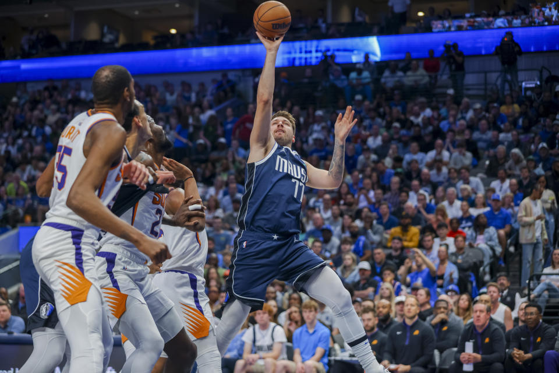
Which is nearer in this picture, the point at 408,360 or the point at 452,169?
the point at 408,360

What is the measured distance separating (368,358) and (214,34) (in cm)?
2063

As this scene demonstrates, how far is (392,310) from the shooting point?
992cm

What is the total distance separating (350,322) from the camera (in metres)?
5.10

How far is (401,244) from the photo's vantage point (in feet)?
37.8

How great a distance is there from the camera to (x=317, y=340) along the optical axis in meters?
9.04

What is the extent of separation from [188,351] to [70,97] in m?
20.2

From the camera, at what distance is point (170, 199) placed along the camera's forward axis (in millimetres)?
5496

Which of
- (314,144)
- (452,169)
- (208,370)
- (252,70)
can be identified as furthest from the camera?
(252,70)

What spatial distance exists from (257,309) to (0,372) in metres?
3.93

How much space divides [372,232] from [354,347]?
7.28 metres

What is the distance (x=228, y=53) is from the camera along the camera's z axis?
23375mm

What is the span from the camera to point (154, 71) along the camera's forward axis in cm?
2448

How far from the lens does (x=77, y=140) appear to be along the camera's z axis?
3580 millimetres

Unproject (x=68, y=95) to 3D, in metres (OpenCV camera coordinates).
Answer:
(-7.73, -3.31, 23.64)

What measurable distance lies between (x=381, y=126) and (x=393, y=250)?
5.88 meters

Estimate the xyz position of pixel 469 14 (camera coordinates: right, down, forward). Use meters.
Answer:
(5.80, -5.26, 19.75)

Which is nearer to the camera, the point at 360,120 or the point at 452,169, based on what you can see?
the point at 452,169

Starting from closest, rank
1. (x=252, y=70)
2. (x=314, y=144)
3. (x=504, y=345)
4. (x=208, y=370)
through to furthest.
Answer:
(x=208, y=370) < (x=504, y=345) < (x=314, y=144) < (x=252, y=70)

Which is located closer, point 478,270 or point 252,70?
point 478,270

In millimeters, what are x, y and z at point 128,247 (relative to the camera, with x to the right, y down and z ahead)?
(-1098, 442, 4695)

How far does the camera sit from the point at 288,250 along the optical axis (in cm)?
512

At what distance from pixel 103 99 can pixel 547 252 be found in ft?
30.7
